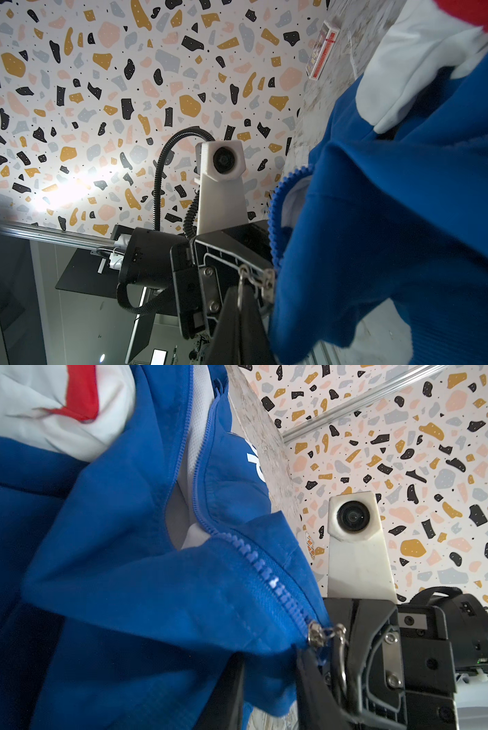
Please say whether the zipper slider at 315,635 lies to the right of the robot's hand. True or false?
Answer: true
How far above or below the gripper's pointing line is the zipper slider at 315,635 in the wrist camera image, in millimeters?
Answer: A correction of 14 millimetres up.
